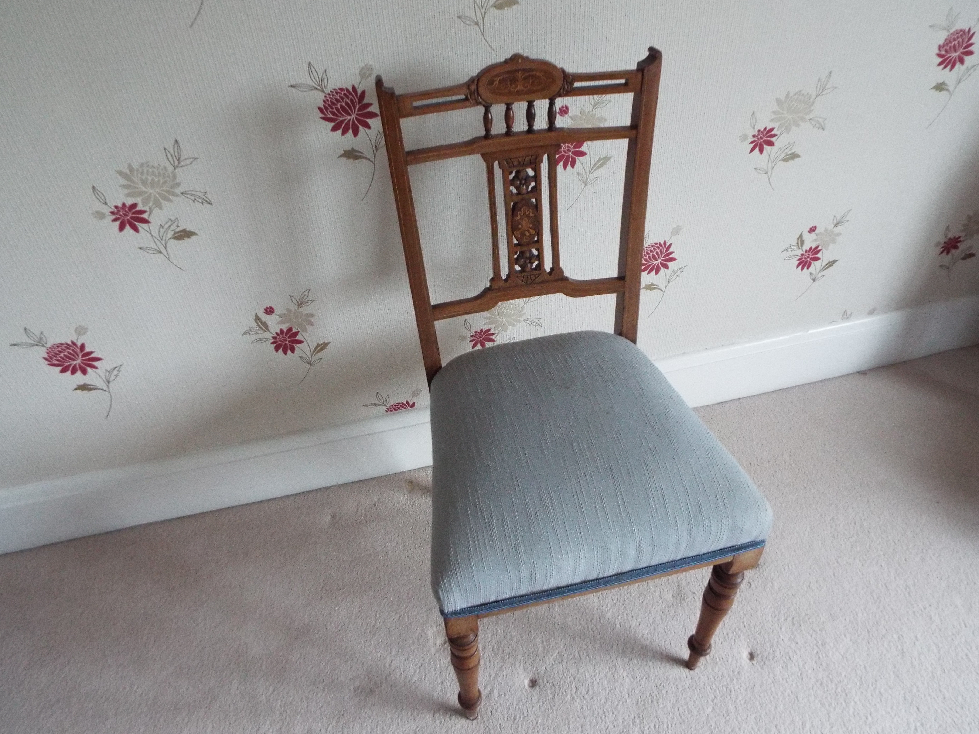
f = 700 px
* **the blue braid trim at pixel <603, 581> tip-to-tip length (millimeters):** 427
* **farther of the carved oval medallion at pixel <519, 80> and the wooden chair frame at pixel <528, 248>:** wooden chair frame
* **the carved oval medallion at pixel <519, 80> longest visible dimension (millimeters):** 115
